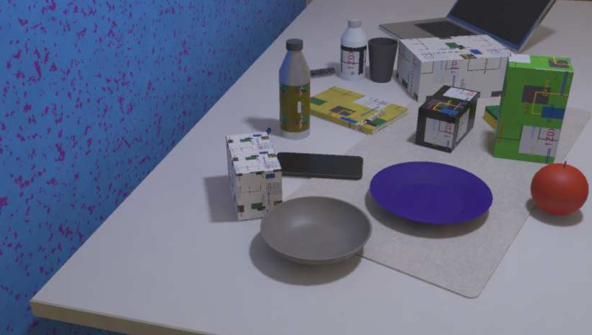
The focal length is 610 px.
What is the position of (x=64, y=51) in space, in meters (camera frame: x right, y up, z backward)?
(-0.333, 0.166, -0.877)

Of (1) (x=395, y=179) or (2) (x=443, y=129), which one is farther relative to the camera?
(2) (x=443, y=129)

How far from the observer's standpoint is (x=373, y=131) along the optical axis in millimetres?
1142

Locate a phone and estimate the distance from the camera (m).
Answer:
(321, 165), 1.018 m

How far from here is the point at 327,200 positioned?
88.1 cm

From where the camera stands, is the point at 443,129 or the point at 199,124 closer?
the point at 443,129

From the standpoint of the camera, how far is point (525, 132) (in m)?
1.021

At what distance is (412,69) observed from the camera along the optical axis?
128.9cm

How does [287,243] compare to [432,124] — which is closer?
[287,243]

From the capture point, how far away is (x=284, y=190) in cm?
97.1

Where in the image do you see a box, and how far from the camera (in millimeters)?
(253,174), 860 millimeters

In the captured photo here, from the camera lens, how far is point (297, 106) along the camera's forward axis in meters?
1.095

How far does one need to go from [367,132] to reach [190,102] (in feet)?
1.387

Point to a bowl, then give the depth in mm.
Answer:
(316, 230), 862 mm

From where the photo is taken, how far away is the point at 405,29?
5.577 ft

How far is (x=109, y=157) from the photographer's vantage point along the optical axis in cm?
103.0

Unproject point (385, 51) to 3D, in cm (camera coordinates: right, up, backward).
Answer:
(19.4, 25.4, -133.1)

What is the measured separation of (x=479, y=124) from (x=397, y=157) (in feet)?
0.727

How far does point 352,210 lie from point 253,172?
150 millimetres

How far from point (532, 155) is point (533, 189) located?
0.162m
